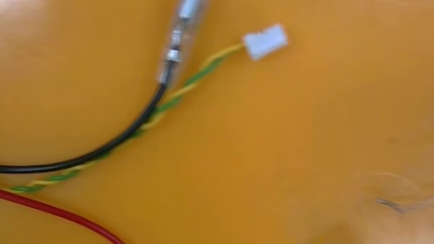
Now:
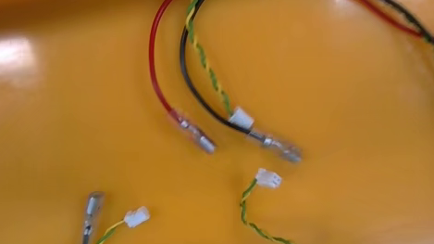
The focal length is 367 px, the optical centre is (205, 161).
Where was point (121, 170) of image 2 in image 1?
out of view
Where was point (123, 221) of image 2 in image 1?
[240, 45]
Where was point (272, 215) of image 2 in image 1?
out of view
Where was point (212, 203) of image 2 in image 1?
[392, 34]
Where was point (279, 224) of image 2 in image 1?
out of view
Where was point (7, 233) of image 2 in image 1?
[28, 52]
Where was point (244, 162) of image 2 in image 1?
out of view
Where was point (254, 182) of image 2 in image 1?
out of view
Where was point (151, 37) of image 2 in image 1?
out of view
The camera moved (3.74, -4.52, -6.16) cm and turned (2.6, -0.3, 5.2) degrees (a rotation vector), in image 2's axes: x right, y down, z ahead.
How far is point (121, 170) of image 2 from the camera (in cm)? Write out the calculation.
In image 1: out of view, so can't triangulate
Depth ≈ 14.0 cm
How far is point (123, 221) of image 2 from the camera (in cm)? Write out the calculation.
In image 1: (240, 45)
Lens distortion: small
With the camera's turn undone = (240, 45) rotated by (-2.6, 0.3, -5.2) degrees = (232, 60)
Disparity in y = 60 − 221 = -161 px
Pixels from centre = 60 − 161 = -101 px
Depth = (focal length × move down − pixels from centre × move ahead) / disparity = (367 × (-4.52) − (-101) × (-6.16)) / (-161) = (-1658.84 − 622.16) / (-161) = -2281 / (-161) = 14.2 cm
